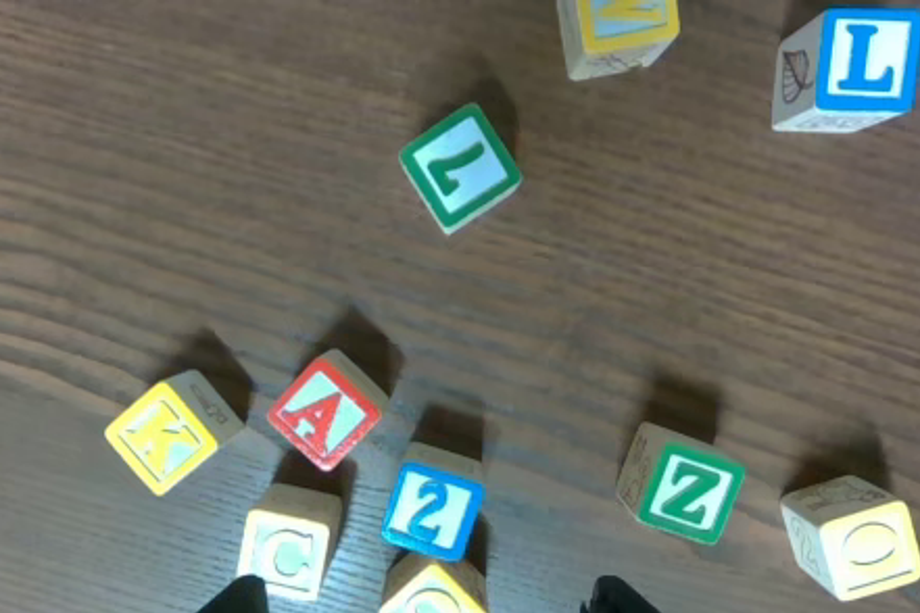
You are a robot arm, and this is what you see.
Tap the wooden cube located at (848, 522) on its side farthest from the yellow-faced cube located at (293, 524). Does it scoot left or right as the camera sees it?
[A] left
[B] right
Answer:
A
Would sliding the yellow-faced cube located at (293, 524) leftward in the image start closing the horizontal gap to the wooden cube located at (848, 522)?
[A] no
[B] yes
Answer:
A
